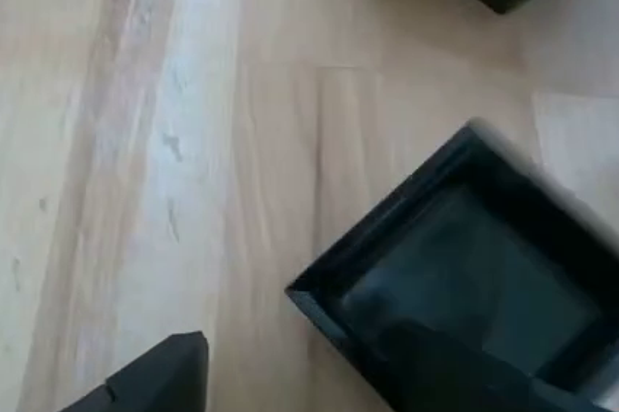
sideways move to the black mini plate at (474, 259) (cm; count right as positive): 4.3
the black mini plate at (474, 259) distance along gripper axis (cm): 0.9
